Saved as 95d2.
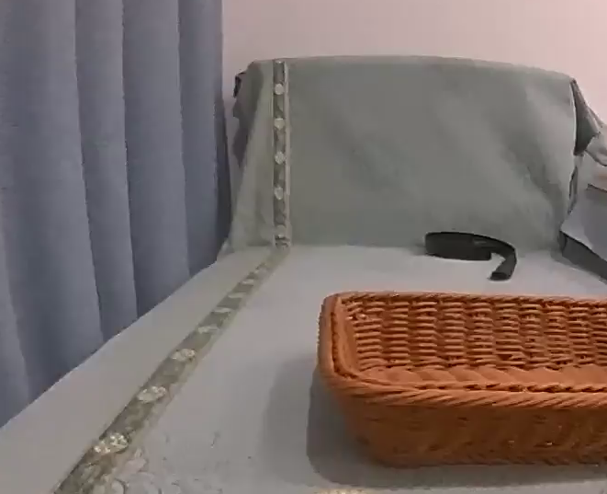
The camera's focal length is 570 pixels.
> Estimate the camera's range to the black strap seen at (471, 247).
108.6 cm
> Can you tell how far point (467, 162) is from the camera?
121.5 cm
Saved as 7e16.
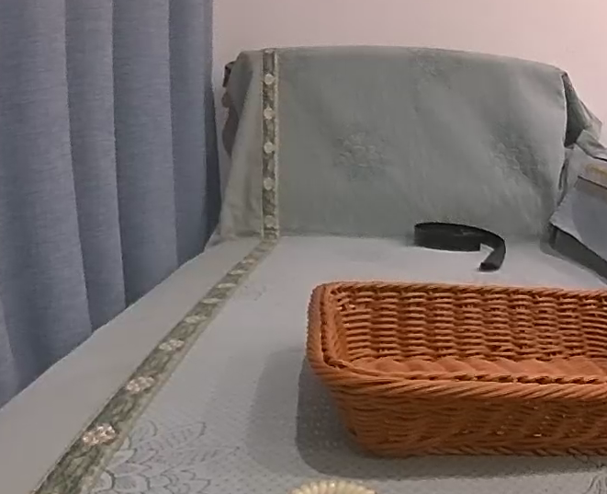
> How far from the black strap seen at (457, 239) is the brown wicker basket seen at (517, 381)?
84.0 cm
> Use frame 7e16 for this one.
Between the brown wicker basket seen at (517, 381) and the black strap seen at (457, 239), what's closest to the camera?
the brown wicker basket
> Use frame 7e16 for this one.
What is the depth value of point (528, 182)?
119.5 cm
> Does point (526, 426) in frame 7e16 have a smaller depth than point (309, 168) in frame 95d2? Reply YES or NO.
YES
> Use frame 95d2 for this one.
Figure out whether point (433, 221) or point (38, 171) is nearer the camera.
point (38, 171)
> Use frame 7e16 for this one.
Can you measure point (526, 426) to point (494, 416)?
2.3 cm
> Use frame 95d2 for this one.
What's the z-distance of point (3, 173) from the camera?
60.0 cm
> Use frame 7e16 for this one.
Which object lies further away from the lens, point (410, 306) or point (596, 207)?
point (596, 207)
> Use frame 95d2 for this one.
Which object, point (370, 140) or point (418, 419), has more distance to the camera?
point (370, 140)
